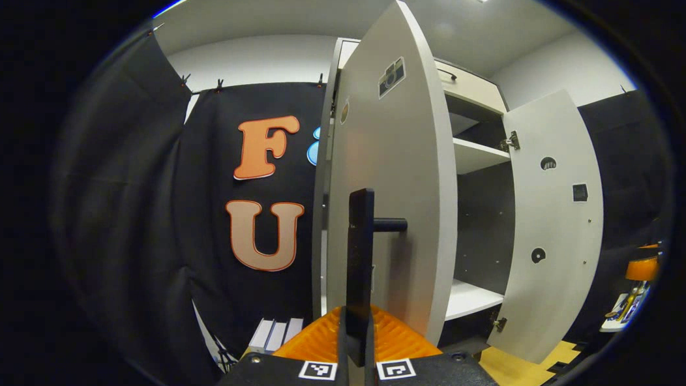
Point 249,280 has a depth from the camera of 0.730 metres.
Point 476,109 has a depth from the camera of 0.453 metres.
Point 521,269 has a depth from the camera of 0.321 metres.
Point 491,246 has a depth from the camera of 0.458 metres.
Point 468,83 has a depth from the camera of 0.427 metres.
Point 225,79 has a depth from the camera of 0.893 metres.
